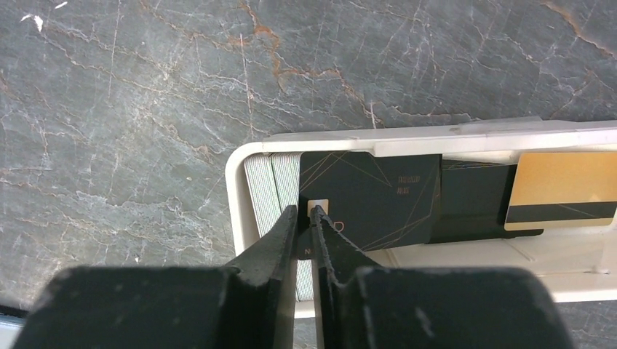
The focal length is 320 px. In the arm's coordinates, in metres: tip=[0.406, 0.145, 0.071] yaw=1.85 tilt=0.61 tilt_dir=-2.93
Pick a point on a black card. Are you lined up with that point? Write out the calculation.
Black card: pixel (476, 182)
Spot straight below the gripper: (302, 202)
Offset right in the image ≈ 0.114 m
Offset up in the image ≈ -0.002 m
Image right, in the arm's axes = (cos(yaw), sin(yaw)) = (cos(1.85), sin(1.85)) = (-0.276, 0.961)
Image up, in the arm's axes = (-sin(yaw), cos(yaw)) = (-0.961, -0.276)
Move = offset right × image right + offset up × image up = 0.114 × (-0.276, 0.961) + (-0.002) × (-0.961, -0.276) = (-0.030, 0.110) m
Target = tip + move = (0.406, 0.145) + (-0.030, 0.110) = (0.376, 0.255) m
Length of the move = √((-0.030)² + 0.110²) = 0.114 m
Lined up (within 0.02 m)? 0.114 ≥ 0.02, so no
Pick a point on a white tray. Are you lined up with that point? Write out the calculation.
White tray: pixel (568, 256)
Spot straight below the gripper: (302, 202)
Offset right in the image ≈ 0.170 m
Offset up in the image ≈ -0.047 m
Image right, in the arm's axes = (cos(yaw), sin(yaw)) = (cos(1.85), sin(1.85)) = (-0.276, 0.961)
Image up, in the arm's axes = (-sin(yaw), cos(yaw)) = (-0.961, -0.276)
Move = offset right × image right + offset up × image up = 0.170 × (-0.276, 0.961) + (-0.047) × (-0.961, -0.276) = (-0.002, 0.176) m
Target = tip + move = (0.406, 0.145) + (-0.002, 0.176) = (0.404, 0.321) m
Length of the move = √((-0.002)² + 0.176²) = 0.176 m
Lined up (within 0.02 m)? 0.176 ≥ 0.02, so no
